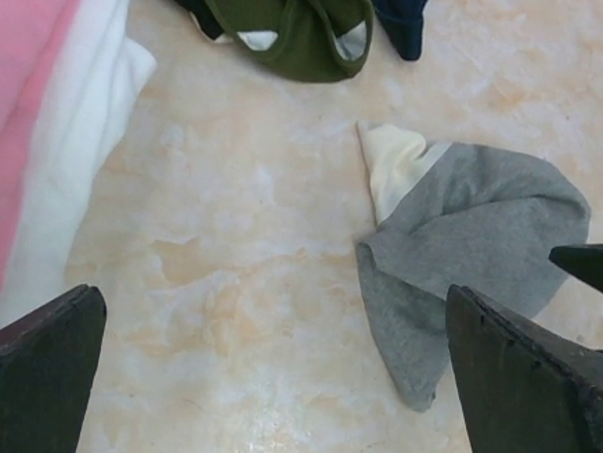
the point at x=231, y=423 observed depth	34.8cm.
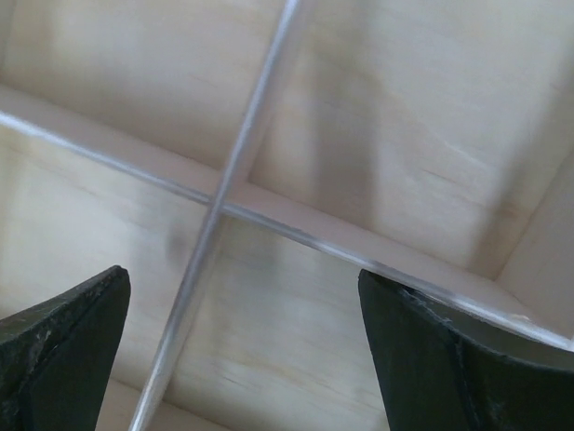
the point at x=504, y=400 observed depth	6.8cm.
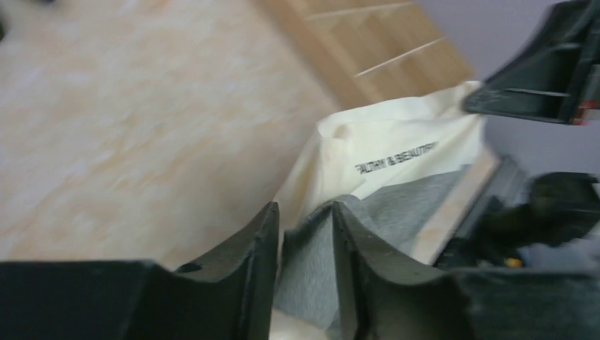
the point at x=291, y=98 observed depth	40.3cm.
